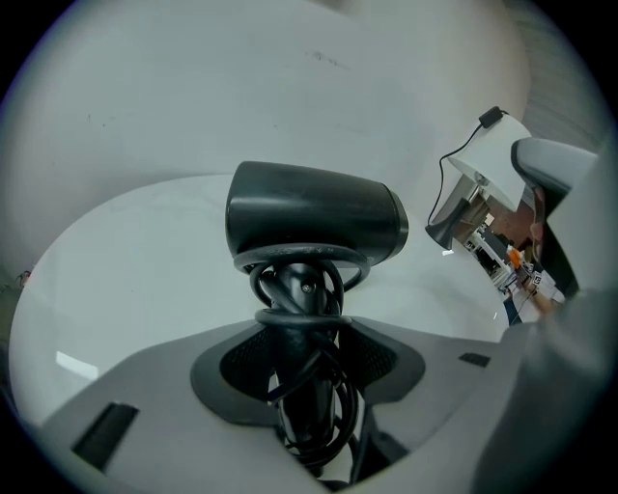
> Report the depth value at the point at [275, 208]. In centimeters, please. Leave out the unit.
8
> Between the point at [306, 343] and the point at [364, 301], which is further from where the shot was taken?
point at [364, 301]
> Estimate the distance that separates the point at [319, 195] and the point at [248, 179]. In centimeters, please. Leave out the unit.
4
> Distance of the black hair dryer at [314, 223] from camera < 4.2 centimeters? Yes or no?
No.
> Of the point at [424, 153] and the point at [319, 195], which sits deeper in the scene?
point at [424, 153]
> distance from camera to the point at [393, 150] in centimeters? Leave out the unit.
40
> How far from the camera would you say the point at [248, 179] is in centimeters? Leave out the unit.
8
